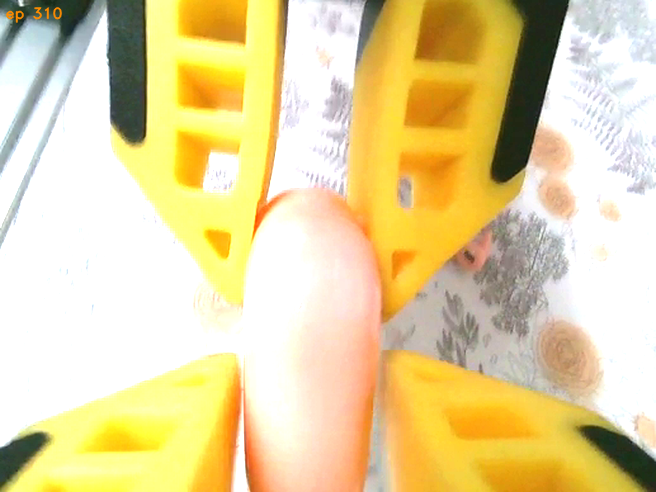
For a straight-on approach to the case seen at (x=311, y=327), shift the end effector 0 mm to the left and 23 mm up.
